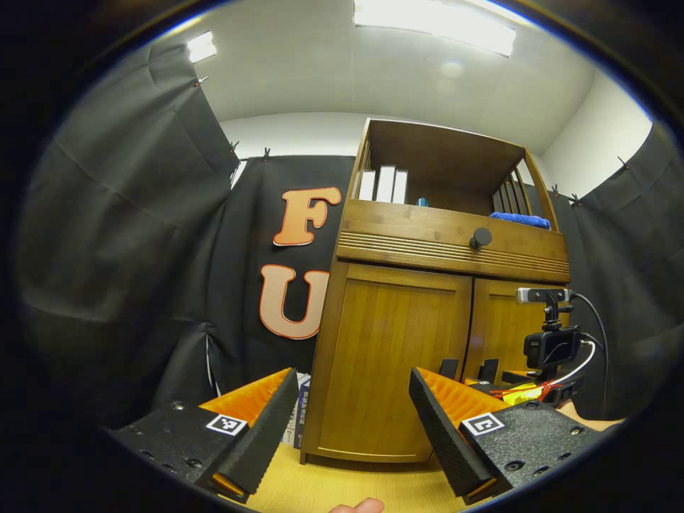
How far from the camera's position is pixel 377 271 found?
430mm

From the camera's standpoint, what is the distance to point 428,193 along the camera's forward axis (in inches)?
34.74

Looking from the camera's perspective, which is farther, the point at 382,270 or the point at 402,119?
the point at 402,119

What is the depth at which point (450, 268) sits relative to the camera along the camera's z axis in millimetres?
404

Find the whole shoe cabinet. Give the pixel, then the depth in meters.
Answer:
[400, 356], 0.373 meters

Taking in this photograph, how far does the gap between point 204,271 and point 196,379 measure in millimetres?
544

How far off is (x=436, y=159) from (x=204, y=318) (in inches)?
47.84

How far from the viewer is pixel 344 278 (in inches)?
17.06

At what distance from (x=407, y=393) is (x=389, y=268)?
0.921 ft

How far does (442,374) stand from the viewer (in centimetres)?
31.6

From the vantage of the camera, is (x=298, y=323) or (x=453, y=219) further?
(x=298, y=323)

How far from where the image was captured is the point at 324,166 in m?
1.063

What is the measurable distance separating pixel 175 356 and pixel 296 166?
3.783 ft

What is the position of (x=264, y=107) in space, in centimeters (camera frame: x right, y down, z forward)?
(-85.3, -179.8, 183.1)

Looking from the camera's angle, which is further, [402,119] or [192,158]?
[402,119]

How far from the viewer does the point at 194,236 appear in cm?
80.5

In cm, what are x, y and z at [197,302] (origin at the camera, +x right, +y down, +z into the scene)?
(-61.4, 21.5, 80.9)

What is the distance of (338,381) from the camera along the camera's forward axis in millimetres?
369
